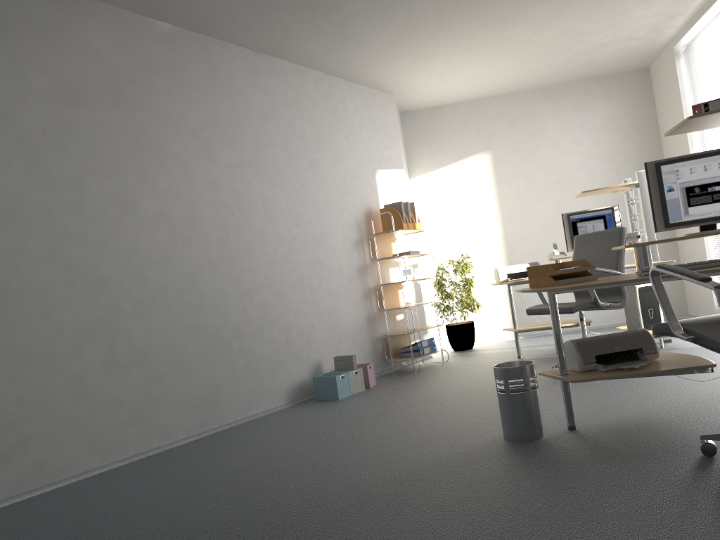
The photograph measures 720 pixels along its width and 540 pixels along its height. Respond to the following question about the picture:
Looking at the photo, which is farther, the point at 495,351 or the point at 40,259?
the point at 495,351

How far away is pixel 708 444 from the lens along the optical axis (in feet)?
8.14

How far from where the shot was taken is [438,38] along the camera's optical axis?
5593 mm

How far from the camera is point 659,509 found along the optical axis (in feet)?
6.73

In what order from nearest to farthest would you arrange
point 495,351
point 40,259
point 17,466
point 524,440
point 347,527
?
point 347,527
point 524,440
point 17,466
point 40,259
point 495,351

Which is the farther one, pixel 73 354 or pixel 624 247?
pixel 73 354

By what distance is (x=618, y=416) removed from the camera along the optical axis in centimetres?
329

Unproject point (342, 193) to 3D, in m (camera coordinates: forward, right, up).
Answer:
(6.04, -0.17, 0.74)

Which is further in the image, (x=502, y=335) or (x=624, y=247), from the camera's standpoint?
(x=502, y=335)

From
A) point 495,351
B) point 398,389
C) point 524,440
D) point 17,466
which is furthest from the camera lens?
point 495,351

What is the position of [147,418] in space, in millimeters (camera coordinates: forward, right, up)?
(4010, -1368, -956)

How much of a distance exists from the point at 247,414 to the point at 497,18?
3.88 m

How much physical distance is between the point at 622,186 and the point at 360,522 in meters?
4.48

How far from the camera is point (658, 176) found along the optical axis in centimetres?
326

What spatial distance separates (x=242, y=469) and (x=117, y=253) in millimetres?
1645

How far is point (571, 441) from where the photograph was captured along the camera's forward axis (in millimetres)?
2963

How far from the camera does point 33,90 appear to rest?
370 cm

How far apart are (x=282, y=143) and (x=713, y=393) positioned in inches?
147

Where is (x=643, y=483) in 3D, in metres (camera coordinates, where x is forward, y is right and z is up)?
(2.30, 1.05, -0.79)

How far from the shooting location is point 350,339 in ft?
19.1

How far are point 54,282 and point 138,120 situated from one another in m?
1.29

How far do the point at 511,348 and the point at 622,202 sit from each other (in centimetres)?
233

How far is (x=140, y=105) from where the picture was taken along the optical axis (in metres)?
4.30
